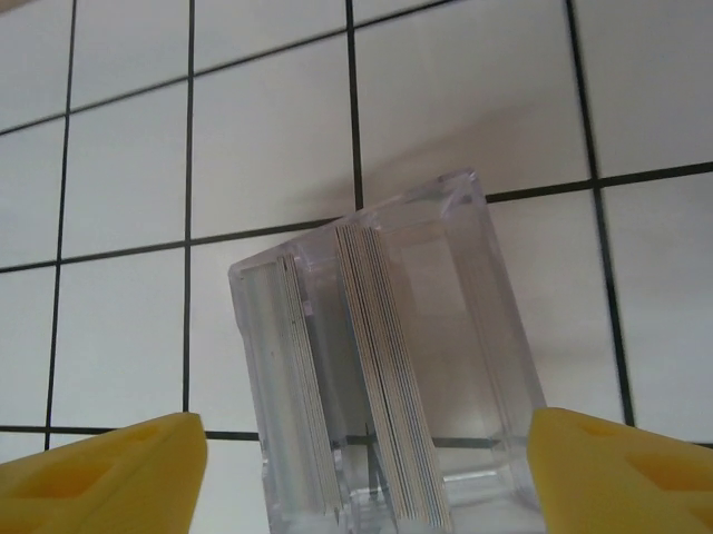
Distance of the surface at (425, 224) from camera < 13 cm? no
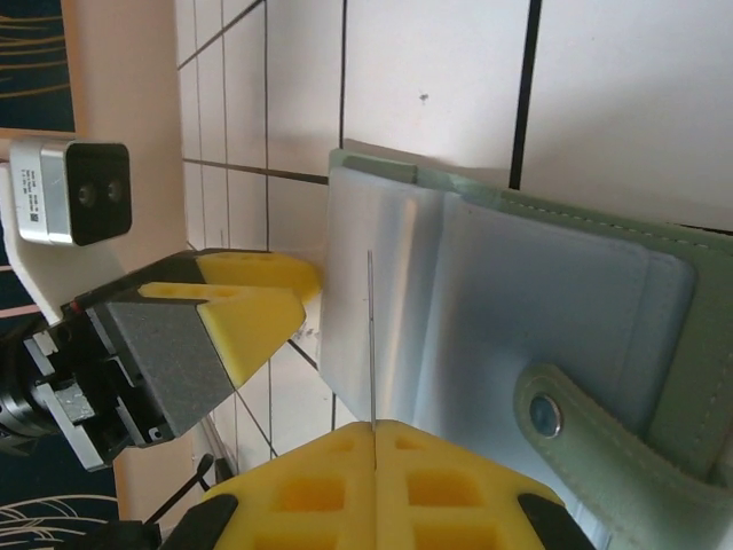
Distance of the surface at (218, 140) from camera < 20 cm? no
